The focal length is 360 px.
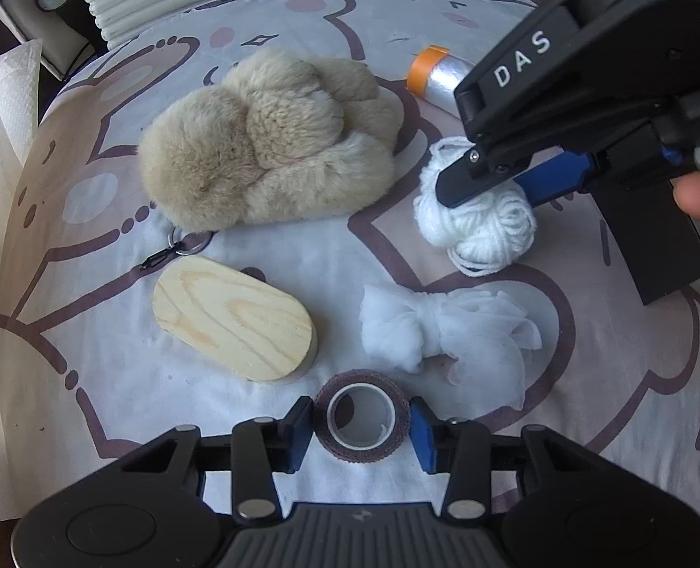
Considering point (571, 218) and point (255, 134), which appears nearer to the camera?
point (255, 134)

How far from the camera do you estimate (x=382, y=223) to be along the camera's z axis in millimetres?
205

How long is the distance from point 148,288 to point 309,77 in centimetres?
15.4

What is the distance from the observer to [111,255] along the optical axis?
0.679 feet

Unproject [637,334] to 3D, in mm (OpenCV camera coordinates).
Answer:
(193, 28, 180)

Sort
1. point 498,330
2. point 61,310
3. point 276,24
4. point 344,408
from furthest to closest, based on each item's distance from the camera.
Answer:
1. point 276,24
2. point 61,310
3. point 344,408
4. point 498,330

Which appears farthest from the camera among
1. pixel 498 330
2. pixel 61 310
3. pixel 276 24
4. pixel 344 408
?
pixel 276 24

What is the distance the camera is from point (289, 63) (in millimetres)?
160

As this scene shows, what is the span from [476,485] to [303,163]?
15.5 centimetres

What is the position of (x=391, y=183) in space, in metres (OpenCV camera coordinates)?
(0.023, -0.058, 0.198)

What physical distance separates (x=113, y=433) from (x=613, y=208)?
0.36 m

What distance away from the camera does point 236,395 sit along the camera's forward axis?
0.565 ft

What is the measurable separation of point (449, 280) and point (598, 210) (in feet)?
0.47

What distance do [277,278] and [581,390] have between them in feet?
0.62

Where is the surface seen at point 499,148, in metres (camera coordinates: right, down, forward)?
(0.047, -0.044, 0.101)

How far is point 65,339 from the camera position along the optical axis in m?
0.19

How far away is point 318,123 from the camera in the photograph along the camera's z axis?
0.529 ft

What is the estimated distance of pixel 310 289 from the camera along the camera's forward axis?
192mm

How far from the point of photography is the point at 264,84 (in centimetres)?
15.8

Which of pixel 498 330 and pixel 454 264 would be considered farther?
pixel 454 264

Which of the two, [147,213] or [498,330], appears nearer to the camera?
[498,330]

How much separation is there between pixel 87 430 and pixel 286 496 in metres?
0.14

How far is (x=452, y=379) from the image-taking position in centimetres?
17.2
